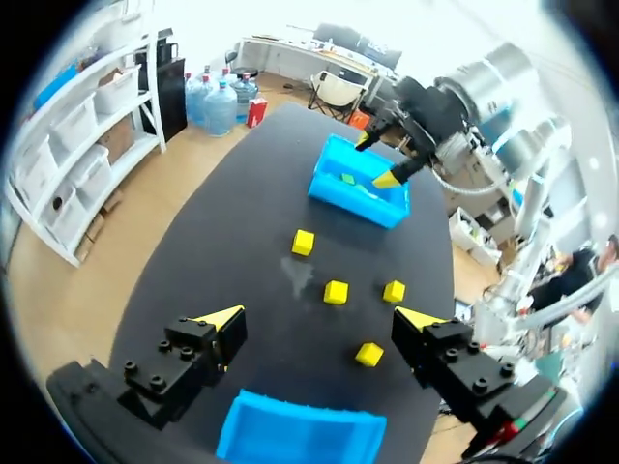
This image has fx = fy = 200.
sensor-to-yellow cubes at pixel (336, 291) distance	13.0 inches.
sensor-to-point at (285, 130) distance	21.4 inches.
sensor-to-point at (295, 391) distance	9.9 inches.
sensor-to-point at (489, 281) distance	73.0 inches.
